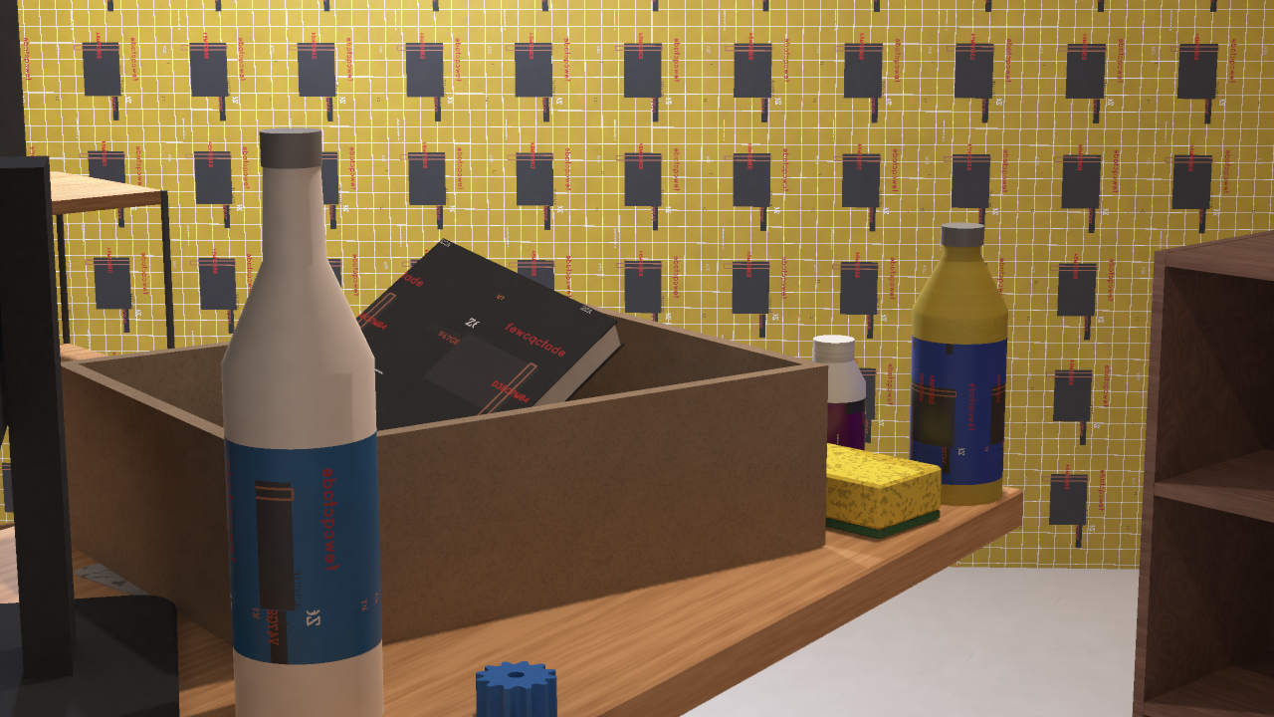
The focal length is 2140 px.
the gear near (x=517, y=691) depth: 108cm
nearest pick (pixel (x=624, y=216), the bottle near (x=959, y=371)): the bottle near (x=959, y=371)
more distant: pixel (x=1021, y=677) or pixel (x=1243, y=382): pixel (x=1021, y=677)
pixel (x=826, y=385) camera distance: 138cm
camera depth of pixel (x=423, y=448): 121cm
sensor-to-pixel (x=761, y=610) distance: 127cm
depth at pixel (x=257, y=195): 424cm
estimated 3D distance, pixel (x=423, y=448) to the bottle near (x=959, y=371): 44cm
